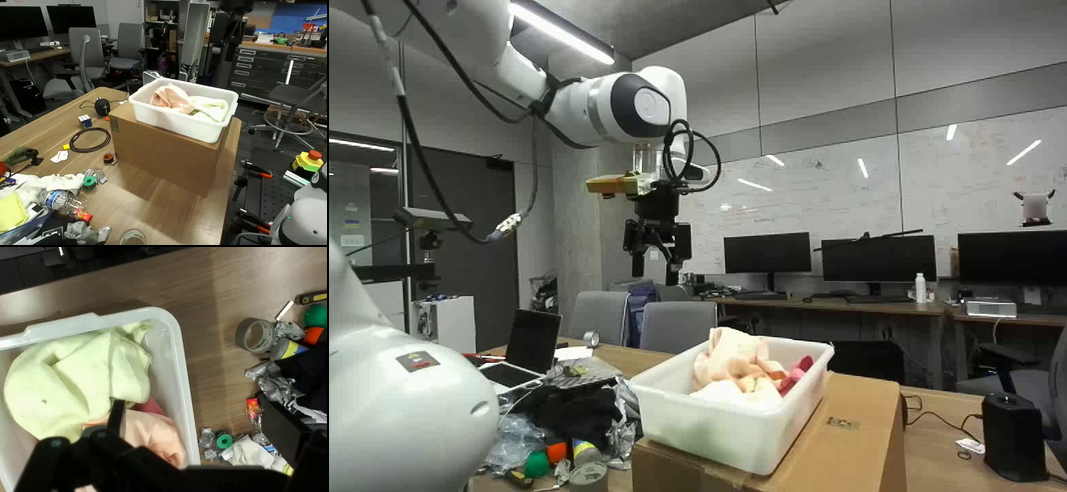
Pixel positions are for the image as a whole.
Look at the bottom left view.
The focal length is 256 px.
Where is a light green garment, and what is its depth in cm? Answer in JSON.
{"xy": [76, 383], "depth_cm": 33.8}
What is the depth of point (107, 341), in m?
0.339
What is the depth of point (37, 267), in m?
1.288
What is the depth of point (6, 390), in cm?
33.8
